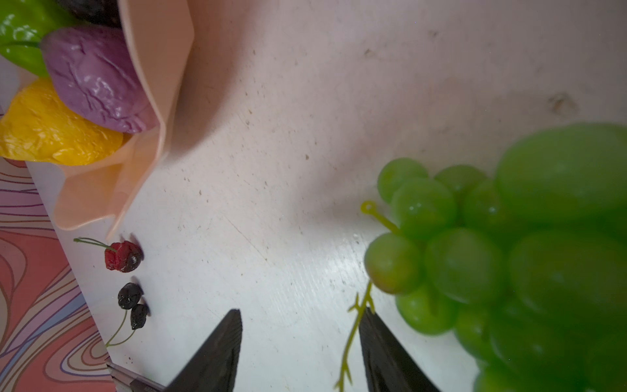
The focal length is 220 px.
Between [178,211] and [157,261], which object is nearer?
[178,211]

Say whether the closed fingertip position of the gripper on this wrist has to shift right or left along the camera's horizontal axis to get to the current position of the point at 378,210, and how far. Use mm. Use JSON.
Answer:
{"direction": "right", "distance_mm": 38}

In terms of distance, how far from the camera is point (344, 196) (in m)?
0.112

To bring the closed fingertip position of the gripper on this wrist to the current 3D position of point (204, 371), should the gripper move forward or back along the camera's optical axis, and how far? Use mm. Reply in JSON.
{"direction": "back", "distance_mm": 34}

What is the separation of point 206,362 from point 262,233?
88 mm

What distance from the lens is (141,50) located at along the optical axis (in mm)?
66

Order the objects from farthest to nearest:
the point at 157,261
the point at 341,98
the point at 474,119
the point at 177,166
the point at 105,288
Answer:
the point at 105,288 > the point at 157,261 > the point at 177,166 > the point at 341,98 > the point at 474,119

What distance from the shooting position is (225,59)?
126mm

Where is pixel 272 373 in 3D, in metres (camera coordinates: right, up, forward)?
(-0.024, -0.139, 0.182)

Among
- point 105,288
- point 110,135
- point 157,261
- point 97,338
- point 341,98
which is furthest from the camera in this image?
point 97,338

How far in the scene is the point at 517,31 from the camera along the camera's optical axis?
0.068m

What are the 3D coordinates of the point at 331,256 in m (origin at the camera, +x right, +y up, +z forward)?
(0.017, -0.033, 0.125)

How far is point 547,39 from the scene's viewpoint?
65mm

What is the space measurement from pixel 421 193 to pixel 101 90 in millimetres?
155

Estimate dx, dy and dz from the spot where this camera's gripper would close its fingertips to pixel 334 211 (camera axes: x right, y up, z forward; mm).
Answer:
(18, 42, 22)

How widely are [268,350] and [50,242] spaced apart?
714 mm

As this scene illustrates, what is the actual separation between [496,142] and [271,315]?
0.163 m

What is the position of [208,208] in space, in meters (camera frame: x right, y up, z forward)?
(-0.074, -0.010, 0.174)

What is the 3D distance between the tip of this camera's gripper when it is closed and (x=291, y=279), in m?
0.051

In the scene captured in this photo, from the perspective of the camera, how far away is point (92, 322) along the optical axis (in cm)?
56.6

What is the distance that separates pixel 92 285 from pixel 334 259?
571mm

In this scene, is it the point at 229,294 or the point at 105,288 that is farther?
the point at 105,288

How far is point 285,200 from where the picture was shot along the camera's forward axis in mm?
132

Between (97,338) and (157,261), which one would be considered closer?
(157,261)

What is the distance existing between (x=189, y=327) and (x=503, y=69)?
31.5 centimetres

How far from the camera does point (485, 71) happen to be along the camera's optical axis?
0.074 m

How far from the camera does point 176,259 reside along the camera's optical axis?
8.83 inches
